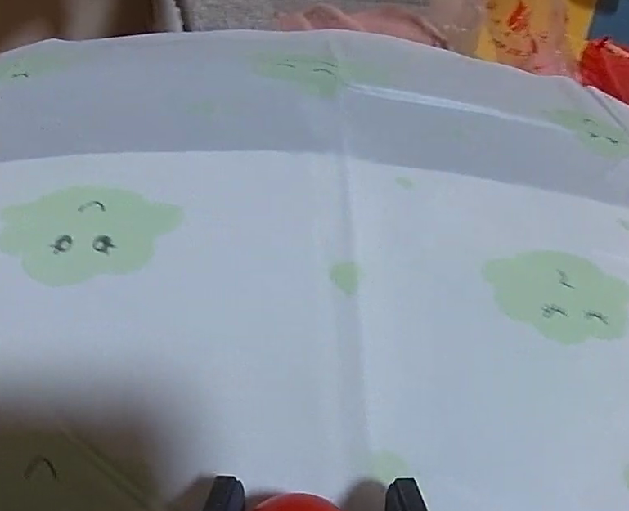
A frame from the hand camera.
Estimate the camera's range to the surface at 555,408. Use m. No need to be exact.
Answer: Seen from the camera, the surface at 555,408 lies at a depth of 0.15 m.
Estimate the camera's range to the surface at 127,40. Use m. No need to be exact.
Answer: Seen from the camera, the surface at 127,40 lies at a depth of 0.26 m.
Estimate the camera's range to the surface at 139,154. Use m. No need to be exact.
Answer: Seen from the camera, the surface at 139,154 lies at a depth of 0.19 m.
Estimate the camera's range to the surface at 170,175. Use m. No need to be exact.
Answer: Seen from the camera, the surface at 170,175 lies at a depth of 0.19 m.
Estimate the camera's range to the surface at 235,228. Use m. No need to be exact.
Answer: Seen from the camera, the surface at 235,228 lies at a depth of 0.17 m.
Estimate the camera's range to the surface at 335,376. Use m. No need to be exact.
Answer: Seen from the camera, the surface at 335,376 lies at a depth of 0.14 m.
